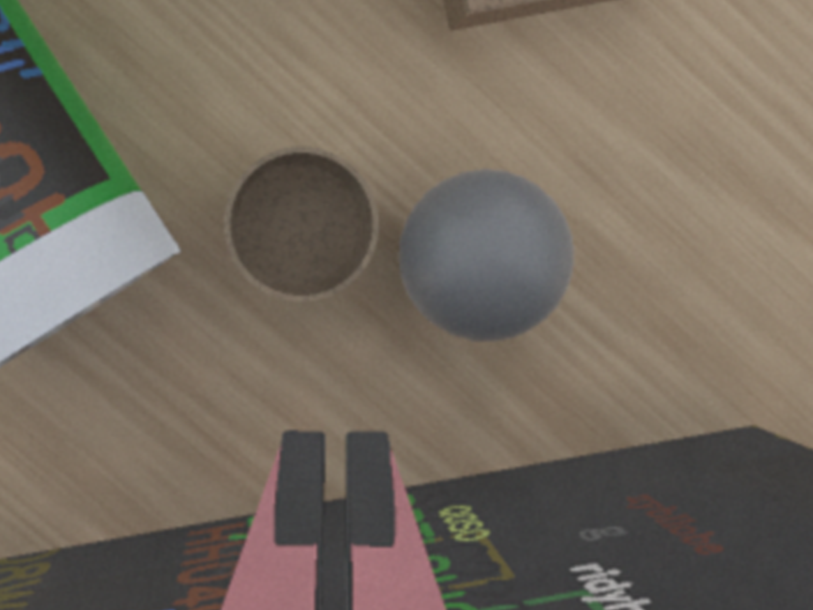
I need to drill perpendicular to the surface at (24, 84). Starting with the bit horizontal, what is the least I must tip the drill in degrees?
35 deg
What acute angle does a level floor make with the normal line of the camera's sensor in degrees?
80 deg
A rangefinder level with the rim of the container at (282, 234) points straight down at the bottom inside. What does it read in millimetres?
22 mm
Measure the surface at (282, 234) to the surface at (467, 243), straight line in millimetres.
49 mm
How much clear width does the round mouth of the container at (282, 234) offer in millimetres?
31 mm
